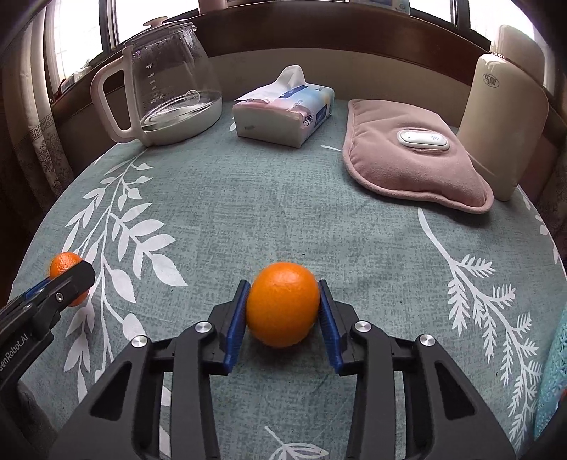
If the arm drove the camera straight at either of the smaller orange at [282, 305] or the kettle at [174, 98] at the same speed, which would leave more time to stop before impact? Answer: the kettle
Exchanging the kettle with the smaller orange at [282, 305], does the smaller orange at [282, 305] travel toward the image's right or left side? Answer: left
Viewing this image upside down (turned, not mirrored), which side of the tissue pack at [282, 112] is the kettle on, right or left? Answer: right
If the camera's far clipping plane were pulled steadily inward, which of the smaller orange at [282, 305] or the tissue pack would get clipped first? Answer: the tissue pack
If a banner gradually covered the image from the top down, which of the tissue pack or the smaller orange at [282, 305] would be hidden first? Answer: the tissue pack
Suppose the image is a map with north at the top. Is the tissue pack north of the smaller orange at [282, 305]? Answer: yes
